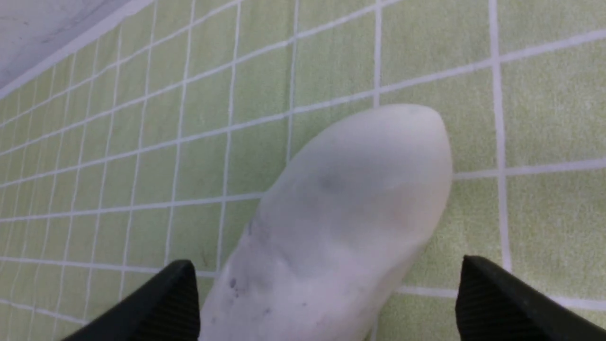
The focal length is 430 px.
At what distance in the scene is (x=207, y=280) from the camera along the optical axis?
0.237 meters

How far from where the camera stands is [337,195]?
141 mm

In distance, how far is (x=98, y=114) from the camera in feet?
1.192

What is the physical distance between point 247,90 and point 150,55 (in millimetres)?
122

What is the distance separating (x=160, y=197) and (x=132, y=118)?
0.081m

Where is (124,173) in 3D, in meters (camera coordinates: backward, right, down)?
(-0.317, -0.138, -0.004)

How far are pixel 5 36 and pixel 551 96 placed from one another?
1.692 feet

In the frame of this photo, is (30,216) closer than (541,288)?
No

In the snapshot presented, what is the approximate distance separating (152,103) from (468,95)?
22.7 centimetres

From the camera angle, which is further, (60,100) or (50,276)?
(60,100)

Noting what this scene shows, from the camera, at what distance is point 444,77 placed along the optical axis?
175mm

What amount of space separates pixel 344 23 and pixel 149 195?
17.1cm

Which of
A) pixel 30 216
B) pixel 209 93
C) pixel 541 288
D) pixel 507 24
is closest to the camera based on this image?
pixel 541 288

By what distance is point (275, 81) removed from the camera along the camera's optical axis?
0.779 ft

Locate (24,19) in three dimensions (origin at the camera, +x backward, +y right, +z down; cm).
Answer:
(-42.1, -28.2, -15.6)

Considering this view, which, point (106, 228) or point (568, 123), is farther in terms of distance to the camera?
point (106, 228)

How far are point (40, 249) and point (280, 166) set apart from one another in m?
0.289

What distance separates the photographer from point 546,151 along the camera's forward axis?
146 mm

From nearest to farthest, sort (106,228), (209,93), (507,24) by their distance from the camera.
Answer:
(507,24)
(209,93)
(106,228)

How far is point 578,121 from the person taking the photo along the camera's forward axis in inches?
5.58

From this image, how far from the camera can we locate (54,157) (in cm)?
40.7

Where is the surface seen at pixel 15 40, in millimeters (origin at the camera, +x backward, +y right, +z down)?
(-455, -314, -146)

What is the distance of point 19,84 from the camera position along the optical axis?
0.521 m
